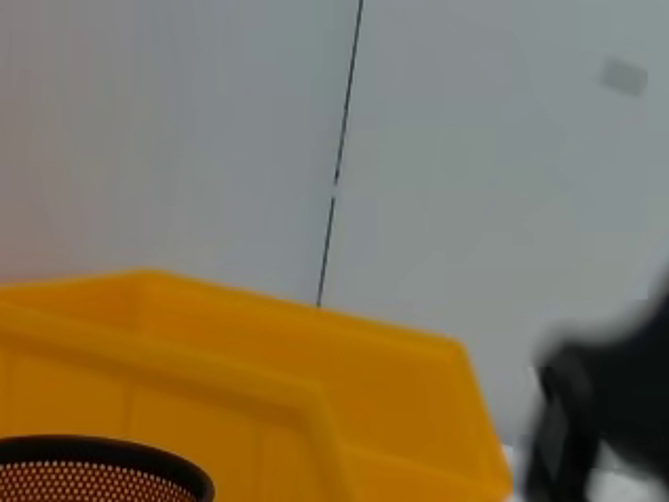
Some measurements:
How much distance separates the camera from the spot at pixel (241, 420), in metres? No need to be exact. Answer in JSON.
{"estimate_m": 0.49}
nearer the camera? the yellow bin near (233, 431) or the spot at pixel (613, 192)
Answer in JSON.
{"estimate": "yellow bin near (233, 431)"}
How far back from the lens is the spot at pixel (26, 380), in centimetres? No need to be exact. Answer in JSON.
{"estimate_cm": 54}
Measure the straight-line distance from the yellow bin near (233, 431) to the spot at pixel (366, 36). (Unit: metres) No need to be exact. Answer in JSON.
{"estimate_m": 0.49}
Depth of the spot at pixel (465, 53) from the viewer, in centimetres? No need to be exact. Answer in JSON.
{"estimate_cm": 90}
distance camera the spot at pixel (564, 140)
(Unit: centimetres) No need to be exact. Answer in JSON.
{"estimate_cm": 88}
